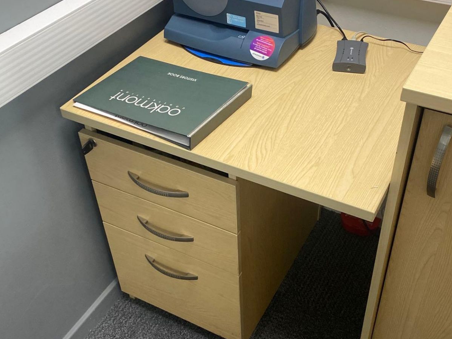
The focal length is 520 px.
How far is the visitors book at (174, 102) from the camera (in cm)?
116.1
